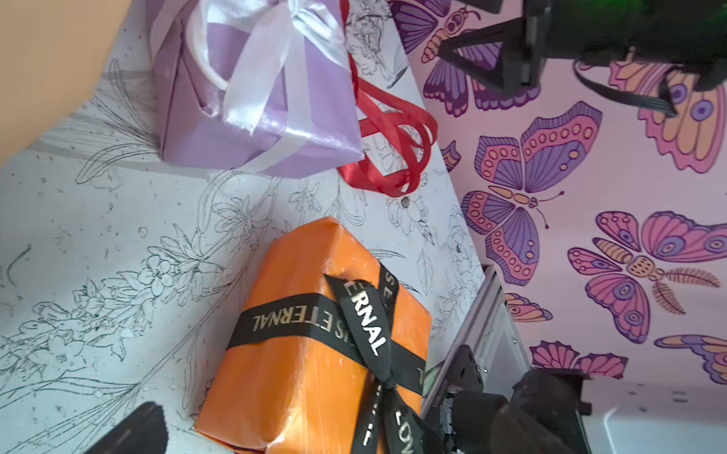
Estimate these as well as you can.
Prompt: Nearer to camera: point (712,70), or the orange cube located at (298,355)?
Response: the orange cube located at (298,355)

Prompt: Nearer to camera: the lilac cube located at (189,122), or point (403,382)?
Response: the lilac cube located at (189,122)

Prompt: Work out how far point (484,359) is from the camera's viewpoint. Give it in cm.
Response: 52.3 centimetres

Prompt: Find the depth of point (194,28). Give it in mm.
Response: 164 millimetres

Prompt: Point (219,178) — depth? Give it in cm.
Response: 24.8 centimetres

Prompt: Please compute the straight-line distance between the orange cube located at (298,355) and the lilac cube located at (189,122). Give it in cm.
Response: 13.5 centimetres

